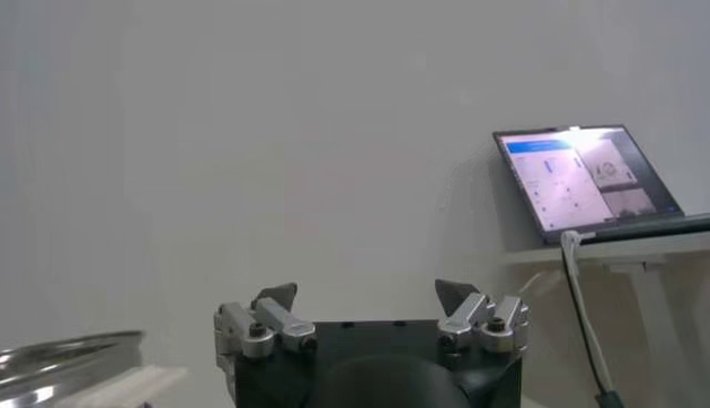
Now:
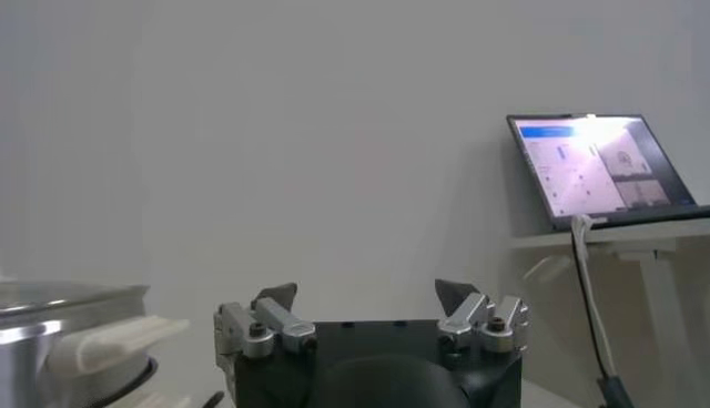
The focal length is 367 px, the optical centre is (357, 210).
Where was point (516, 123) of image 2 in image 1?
[502, 139]
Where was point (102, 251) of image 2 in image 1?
[95, 289]
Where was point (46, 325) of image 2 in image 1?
[38, 393]
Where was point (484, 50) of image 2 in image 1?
[467, 69]
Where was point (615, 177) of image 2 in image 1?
[601, 188]
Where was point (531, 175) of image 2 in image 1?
[520, 191]
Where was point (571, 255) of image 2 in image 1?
[563, 270]
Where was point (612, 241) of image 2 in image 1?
[602, 256]
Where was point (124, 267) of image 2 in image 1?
[118, 304]
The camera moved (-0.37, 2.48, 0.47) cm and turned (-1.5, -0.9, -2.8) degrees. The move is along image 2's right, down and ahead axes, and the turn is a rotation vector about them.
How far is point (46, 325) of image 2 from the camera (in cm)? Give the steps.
Match in image 1: (38, 393)
Lens distortion: small
Corrected for the turn = (38, 393) rotated by (1.5, 0.9, 2.8) degrees = (44, 364)
Disparity in y = 364 - 325 = 39 px
Pixels from centre = 364 - 210 = 154 px
Depth = (focal length * move down - pixels from centre * move ahead) / disparity = (367 * 2.48 - 154 * 0.47) / 39 = (910.16 - 72.38) / 39 = 837.78 / 39 = 21.5 cm
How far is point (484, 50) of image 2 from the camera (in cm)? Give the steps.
Match in image 1: (467, 69)
Lens distortion: small
Corrected for the turn = (467, 69) rotated by (1.5, 0.9, 2.8) degrees = (482, 63)
Disparity in y = 63 - 50 = 13 px
Pixels from centre = 63 - 210 = -147 px
Depth = (focal length * move down - pixels from centre * move ahead) / disparity = (367 * 2.48 - (-147) * 0.47) / 13 = (910.16 - (-69.09)) / 13 = 979.25 / 13 = 75.3 cm
